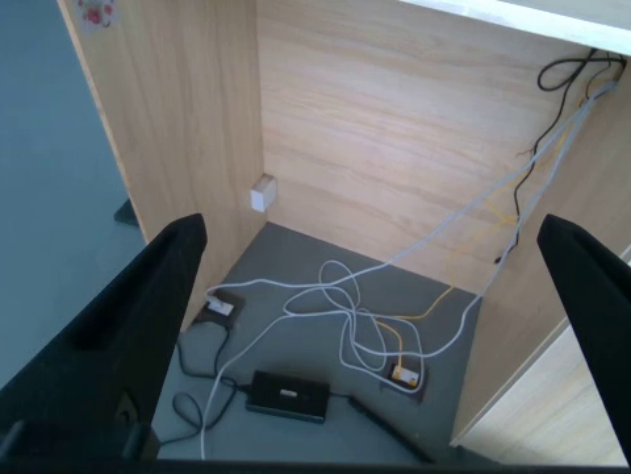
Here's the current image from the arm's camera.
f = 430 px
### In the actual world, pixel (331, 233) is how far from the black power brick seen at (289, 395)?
About 53.4 centimeters apart.

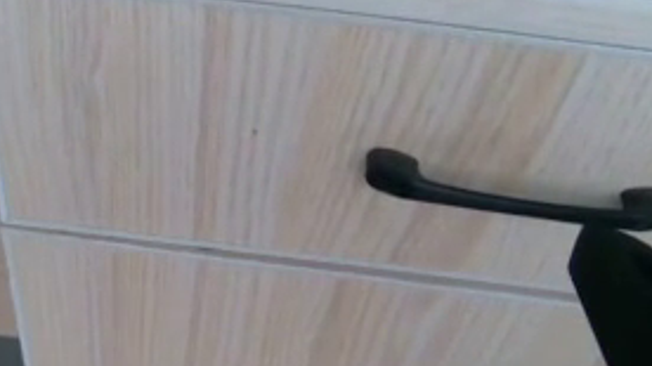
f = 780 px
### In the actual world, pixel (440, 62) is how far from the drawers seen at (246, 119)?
About 8.2 centimeters apart.

